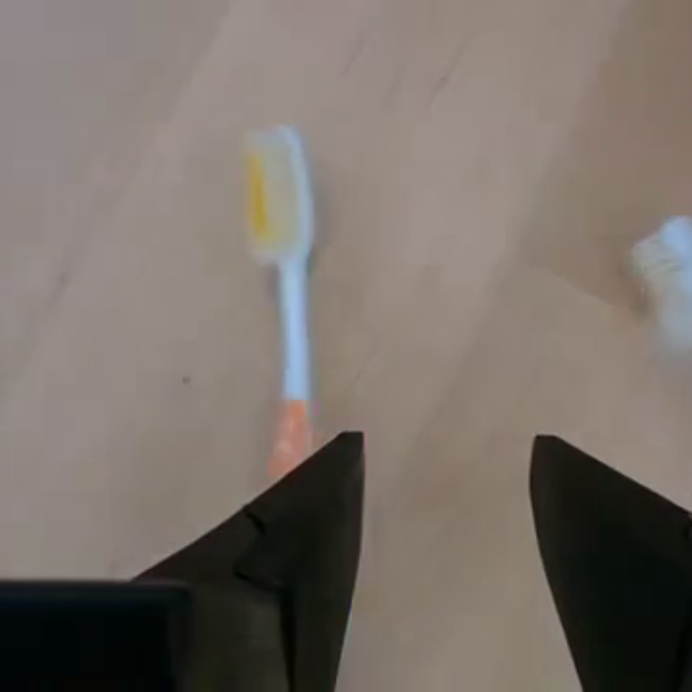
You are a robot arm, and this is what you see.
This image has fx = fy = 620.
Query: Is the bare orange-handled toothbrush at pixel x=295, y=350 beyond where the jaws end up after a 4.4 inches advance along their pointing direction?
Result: No
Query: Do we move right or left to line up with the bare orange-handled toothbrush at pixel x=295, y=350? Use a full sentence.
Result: Measured against the claw, the bare orange-handled toothbrush at pixel x=295, y=350 lies left.
